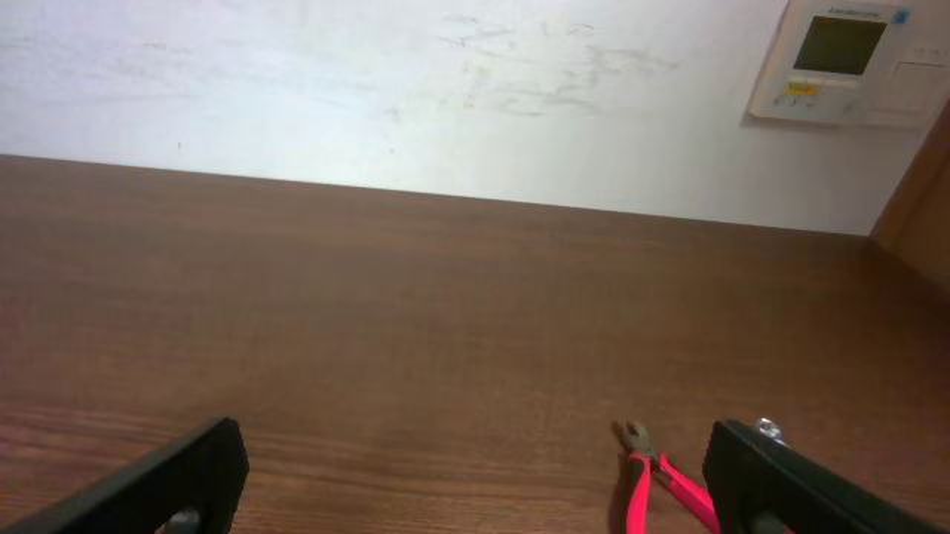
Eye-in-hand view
Getting the TCP in line with the red handle at [688, 491] takes 124 mm right and 162 mm down.
The fingertips would come level with the red handle at [688, 491] after a forward move of 126 mm.
